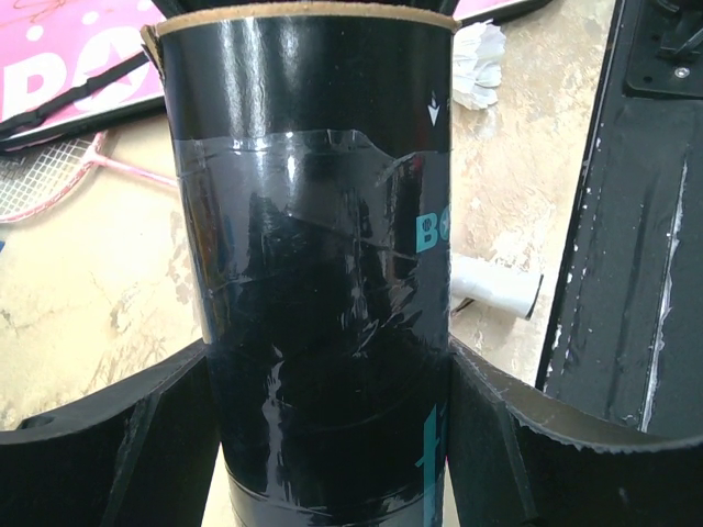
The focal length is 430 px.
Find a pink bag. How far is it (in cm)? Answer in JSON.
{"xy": [67, 62], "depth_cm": 44.7}
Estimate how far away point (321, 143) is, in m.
0.076
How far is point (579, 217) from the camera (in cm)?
32.2
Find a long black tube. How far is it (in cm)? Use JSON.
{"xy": [319, 253], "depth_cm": 8.2}
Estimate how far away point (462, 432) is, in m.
0.107
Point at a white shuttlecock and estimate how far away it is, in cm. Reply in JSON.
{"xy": [480, 62], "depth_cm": 33.3}
